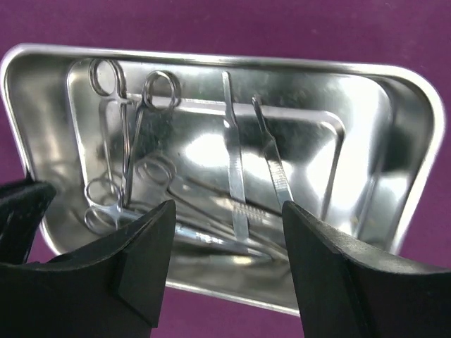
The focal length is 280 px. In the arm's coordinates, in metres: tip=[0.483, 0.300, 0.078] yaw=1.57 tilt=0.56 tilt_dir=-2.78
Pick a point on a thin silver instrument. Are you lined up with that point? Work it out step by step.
Thin silver instrument: pixel (230, 132)
Going straight down, the gripper lands at: (246, 171)
Gap right in the picture ≈ -0.011 m
Gap up in the picture ≈ 0.028 m
Picture right, in the arm's axes = (cos(yaw), sin(yaw)) = (cos(1.57), sin(1.57)) = (0.001, 1.000)
Picture up, in the arm's axes = (-sin(yaw), cos(yaw)) = (-1.000, 0.001)
Move = gap right * picture right + gap up * picture up = -0.011 * (0.001, 1.000) + 0.028 * (-1.000, 0.001) = (-0.028, -0.011) m
New position = tip + move = (0.483, 0.300) + (-0.028, -0.011) = (0.455, 0.289) m
Length of the move = sqrt((-0.028)^2 + (-0.011)^2) = 0.030 m
Lined up (within 0.02 m)? 0.030 >= 0.02, so no
